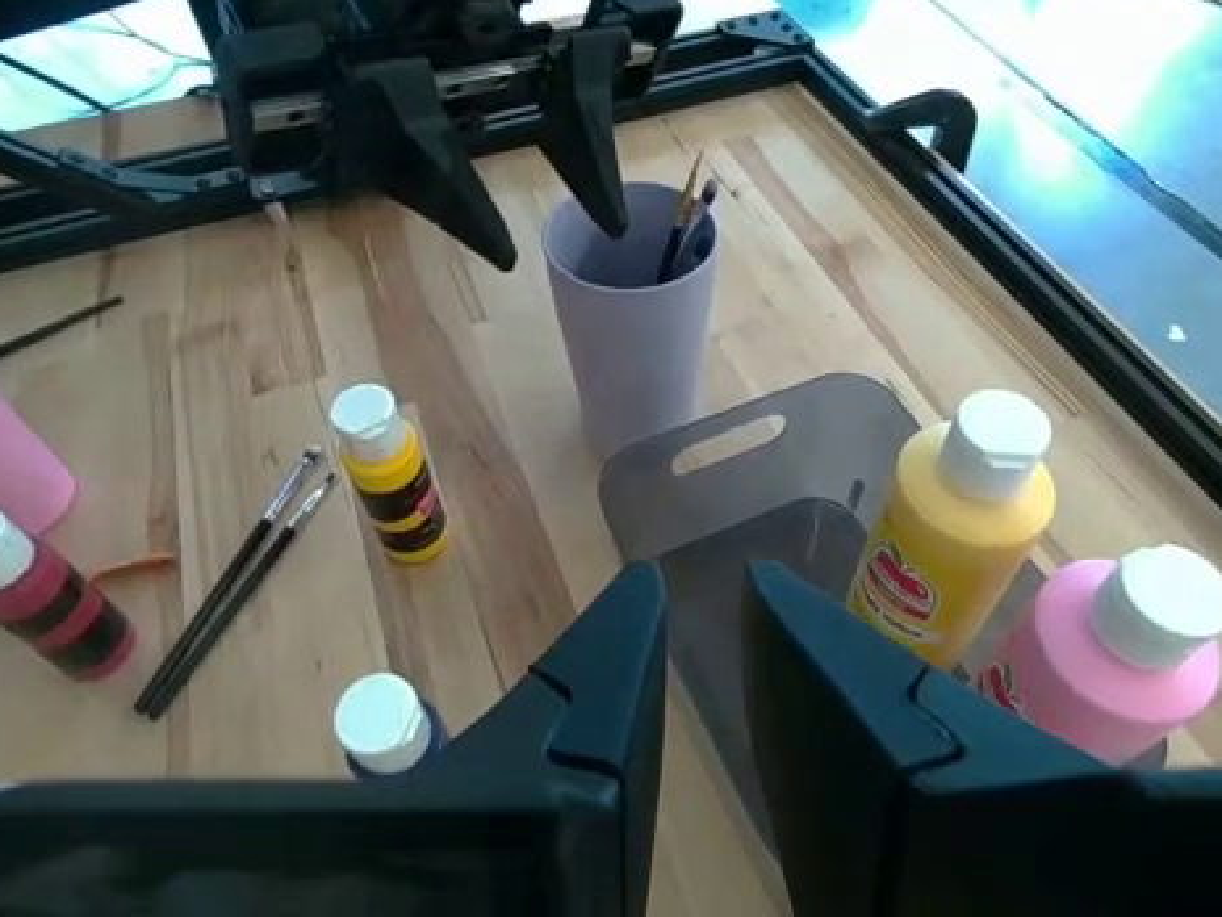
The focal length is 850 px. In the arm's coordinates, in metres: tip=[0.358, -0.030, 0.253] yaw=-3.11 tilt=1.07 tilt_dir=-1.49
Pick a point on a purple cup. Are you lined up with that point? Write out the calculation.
Purple cup: pixel (634, 303)
Spot straight below the gripper: below the image
Gap right in the image ~ -0.020 m
Gap up in the image ~ 0.209 m
Image right, in the arm's axes = (cos(yaw), sin(yaw)) = (cos(-3.11), sin(-3.11)) = (-1.000, -0.032)
Image up, in the arm's axes = (-sin(yaw), cos(yaw)) = (0.032, -1.000)
Move = gap right * image right + gap up * image up = -0.020 * (-1.000, -0.032) + 0.209 * (0.032, -1.000) = (0.027, -0.208) m
Goal = tip + move = (0.358, -0.030) + (0.027, -0.208) = (0.385, -0.238) m
Distance to move = sqrt(0.027**2 + (-0.208)**2) = 0.210 m
Lined up (within 0.02 m)? 0.210 >= 0.02, so no
